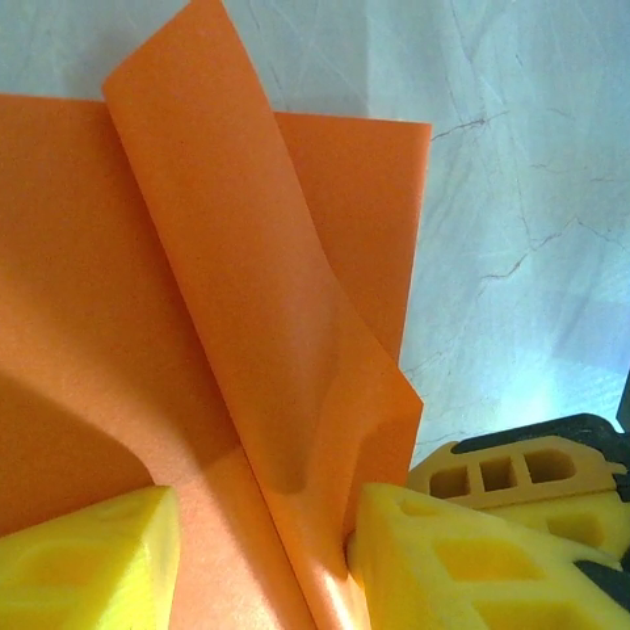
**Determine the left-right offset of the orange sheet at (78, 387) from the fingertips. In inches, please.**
left by 1.1

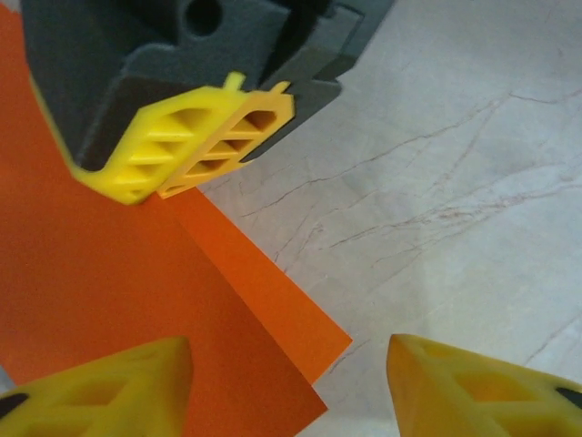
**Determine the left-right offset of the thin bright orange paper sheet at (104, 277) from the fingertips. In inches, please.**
left by 2.6

